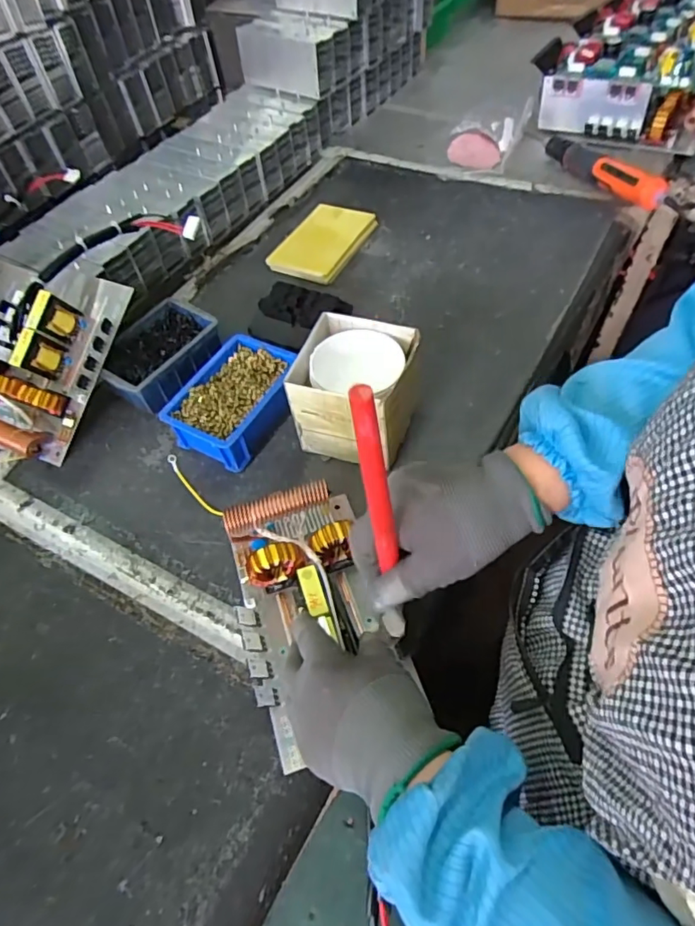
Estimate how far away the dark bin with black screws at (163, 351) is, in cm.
66.4
